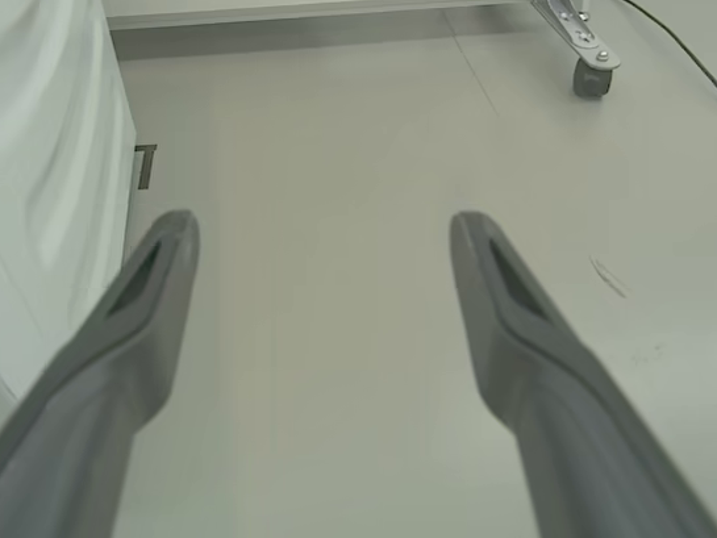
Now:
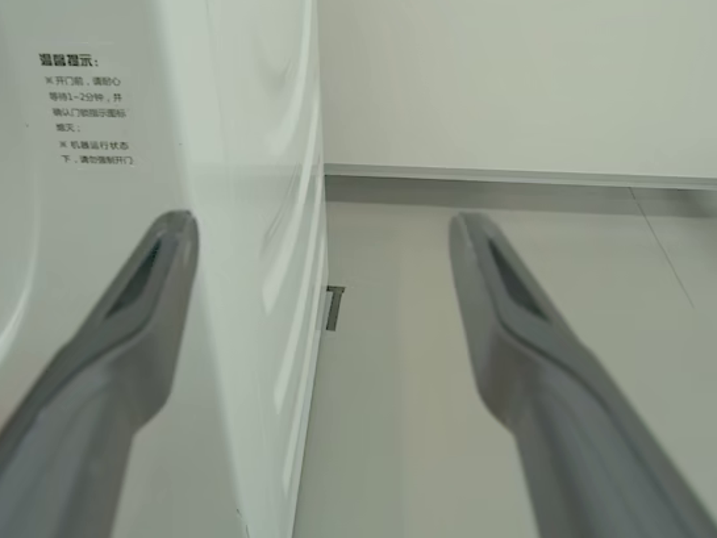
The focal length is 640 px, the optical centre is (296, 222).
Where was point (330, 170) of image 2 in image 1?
[118, 22]
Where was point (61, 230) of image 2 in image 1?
out of view
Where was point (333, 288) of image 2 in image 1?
[144, 148]
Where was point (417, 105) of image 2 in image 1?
out of view
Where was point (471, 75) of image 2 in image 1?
out of view
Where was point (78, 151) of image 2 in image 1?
out of view
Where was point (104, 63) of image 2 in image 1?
out of view
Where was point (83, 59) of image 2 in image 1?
out of view
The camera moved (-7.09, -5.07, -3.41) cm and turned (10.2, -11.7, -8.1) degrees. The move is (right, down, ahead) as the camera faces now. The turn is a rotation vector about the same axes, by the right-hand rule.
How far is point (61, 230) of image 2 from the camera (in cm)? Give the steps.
Match in image 1: out of view, so can't triangulate
Depth by eye: about 27.8 cm
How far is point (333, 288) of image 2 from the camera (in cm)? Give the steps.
Match in image 1: (144, 148)
Lens distortion: small
Corrected for the turn = (144, 148) rotated by (-10.2, 11.7, 8.1) degrees = (281, 252)
Shift in x = 281 - 333 = -52 px
Pixels from centre = 281 - 296 = -15 px
Depth = (focal length * move right - pixels from centre * move ahead) / shift = (640 * (-7.09) - (-15) * (-3.41)) / (-52) = (-4537.6 - 51.15) / (-52) = -4588.75 / (-52) = 88.2 cm
